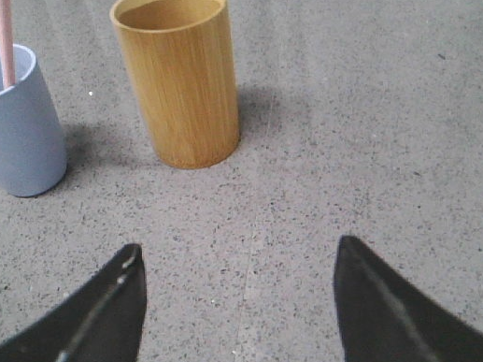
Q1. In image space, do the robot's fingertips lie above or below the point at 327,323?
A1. above

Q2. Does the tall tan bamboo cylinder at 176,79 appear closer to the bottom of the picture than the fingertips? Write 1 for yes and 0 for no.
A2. 0

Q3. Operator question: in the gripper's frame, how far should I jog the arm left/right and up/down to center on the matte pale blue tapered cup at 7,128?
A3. 16.2 centimeters to the left, 2.8 centimeters down

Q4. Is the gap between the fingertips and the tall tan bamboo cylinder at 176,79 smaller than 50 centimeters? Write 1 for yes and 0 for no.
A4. 1

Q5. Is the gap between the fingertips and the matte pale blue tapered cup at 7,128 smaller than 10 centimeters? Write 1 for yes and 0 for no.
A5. 0

